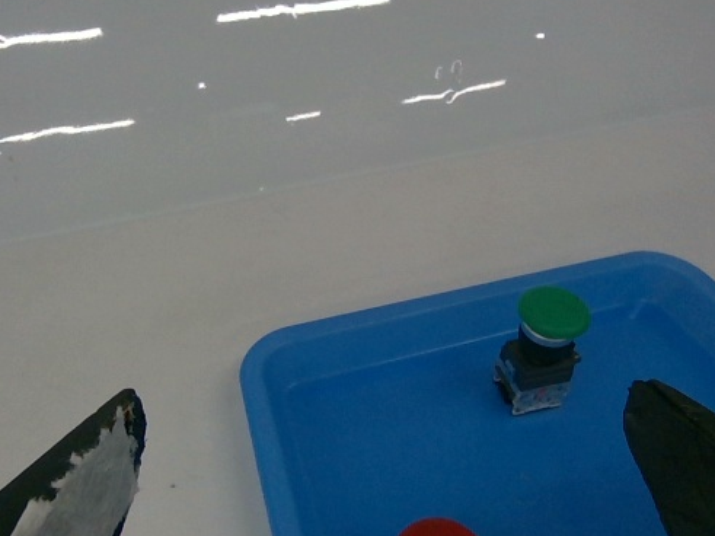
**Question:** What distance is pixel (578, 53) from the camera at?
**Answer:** 62.7 centimetres

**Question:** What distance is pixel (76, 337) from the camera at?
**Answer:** 40.5 centimetres

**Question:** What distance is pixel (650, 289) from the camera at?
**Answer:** 42.8 centimetres

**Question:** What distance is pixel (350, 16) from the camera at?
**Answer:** 53.7 centimetres

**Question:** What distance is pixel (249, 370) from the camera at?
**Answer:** 34.0 centimetres

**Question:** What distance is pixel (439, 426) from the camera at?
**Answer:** 34.6 centimetres

